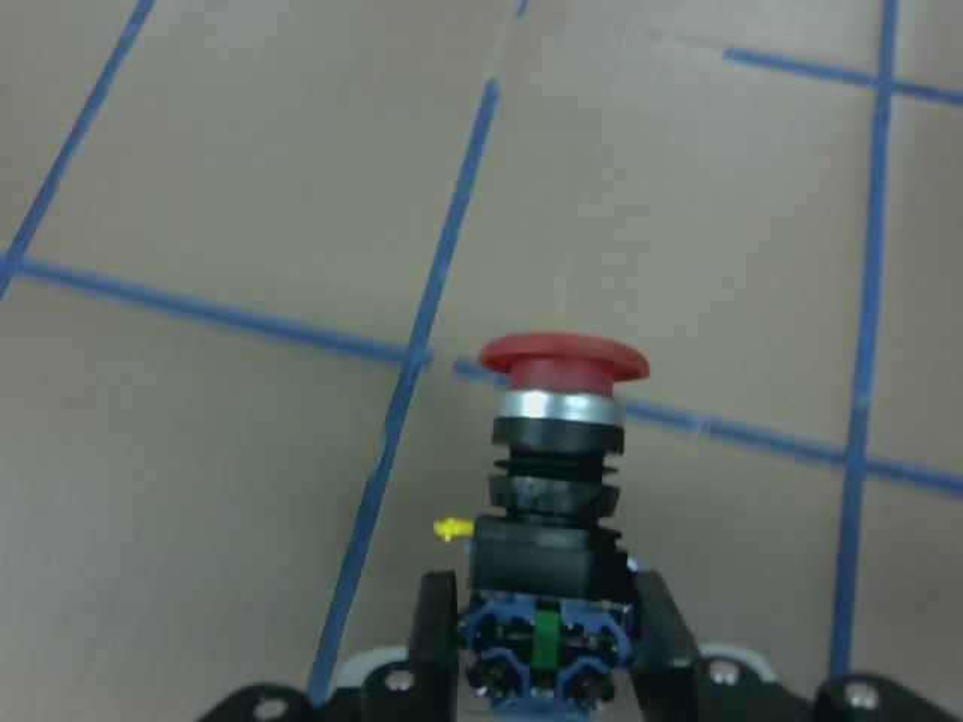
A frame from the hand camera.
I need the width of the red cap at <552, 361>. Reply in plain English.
To fit around the red cap at <552, 361>, the fingers should spread 0.012 meters.

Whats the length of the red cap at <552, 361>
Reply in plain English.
The overall length of the red cap at <552, 361> works out to 0.036 meters.

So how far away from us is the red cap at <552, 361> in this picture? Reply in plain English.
The red cap at <552, 361> lies at roughly 0.143 meters from the camera.

